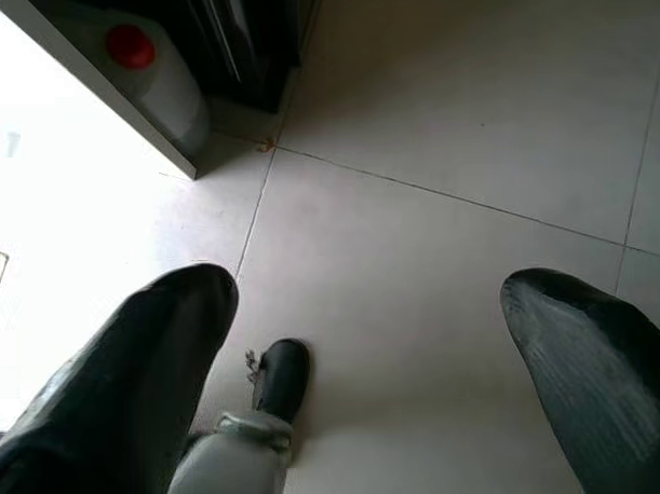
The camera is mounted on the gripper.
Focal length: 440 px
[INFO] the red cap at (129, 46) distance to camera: 47 centimetres
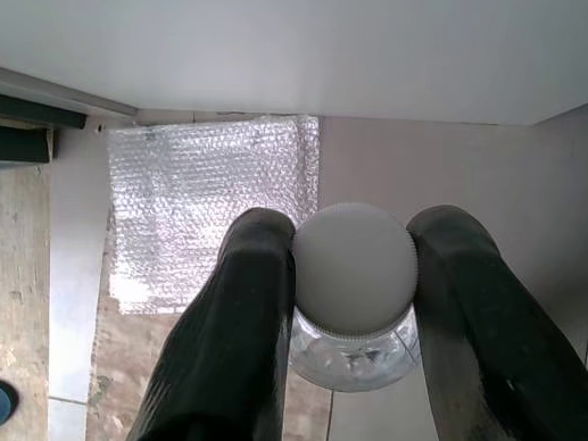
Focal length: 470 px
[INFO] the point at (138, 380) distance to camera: 76 centimetres
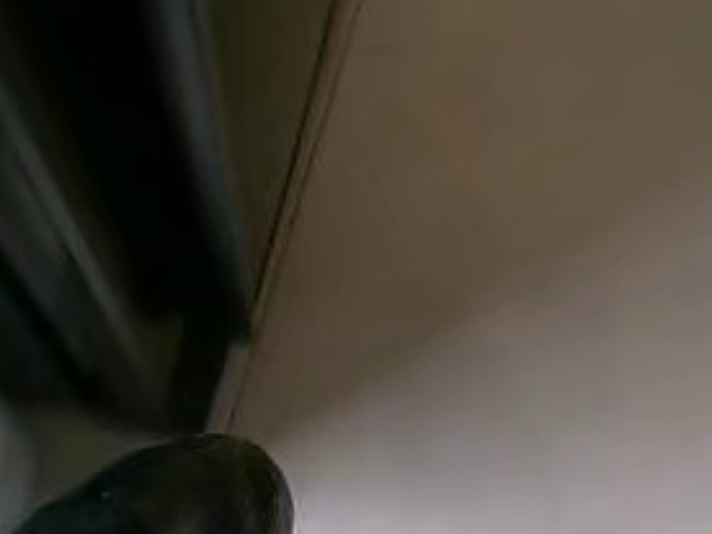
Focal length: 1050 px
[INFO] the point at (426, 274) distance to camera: 80 centimetres
